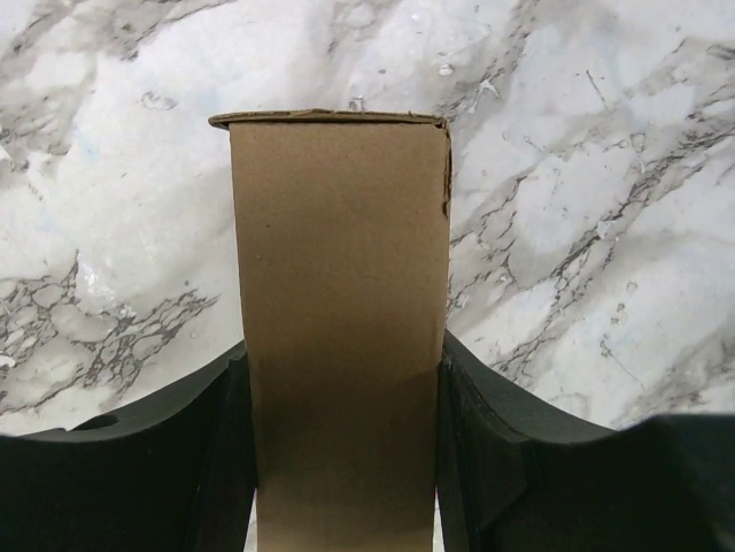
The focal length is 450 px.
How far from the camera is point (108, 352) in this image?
19.6cm

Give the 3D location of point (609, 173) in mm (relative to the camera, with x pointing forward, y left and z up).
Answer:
(215, -114, 52)

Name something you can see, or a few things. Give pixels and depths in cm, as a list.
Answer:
- box [339, 230]: 10.0 cm

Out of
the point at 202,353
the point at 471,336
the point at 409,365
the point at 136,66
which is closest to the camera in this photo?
the point at 409,365

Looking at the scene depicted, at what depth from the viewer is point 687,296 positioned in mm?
240

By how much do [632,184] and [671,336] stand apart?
0.294ft

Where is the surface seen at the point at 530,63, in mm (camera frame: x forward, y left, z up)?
(196, -69, 96)

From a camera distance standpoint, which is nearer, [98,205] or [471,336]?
[98,205]

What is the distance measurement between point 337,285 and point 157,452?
0.051 metres

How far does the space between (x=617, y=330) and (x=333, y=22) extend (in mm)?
204

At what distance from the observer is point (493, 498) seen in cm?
7.3

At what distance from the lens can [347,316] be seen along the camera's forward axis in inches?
4.22

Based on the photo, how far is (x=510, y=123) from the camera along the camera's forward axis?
0.201 m

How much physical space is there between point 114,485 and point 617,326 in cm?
24.4

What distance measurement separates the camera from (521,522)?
63mm

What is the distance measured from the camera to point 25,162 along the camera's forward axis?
17.3cm

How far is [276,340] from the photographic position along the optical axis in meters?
0.110
